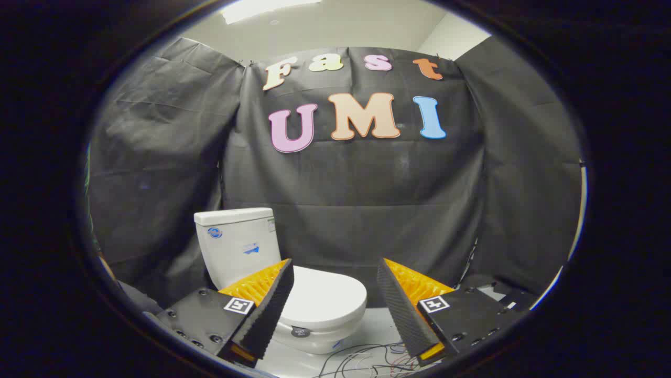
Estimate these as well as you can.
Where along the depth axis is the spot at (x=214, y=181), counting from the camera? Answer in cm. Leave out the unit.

82.8

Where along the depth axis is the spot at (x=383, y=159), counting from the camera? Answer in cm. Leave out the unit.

79.6

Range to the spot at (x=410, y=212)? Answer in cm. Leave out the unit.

81.1

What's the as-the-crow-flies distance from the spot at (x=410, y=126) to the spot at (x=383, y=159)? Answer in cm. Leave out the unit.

25.4

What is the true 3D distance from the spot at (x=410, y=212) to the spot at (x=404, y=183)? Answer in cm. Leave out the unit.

16.9

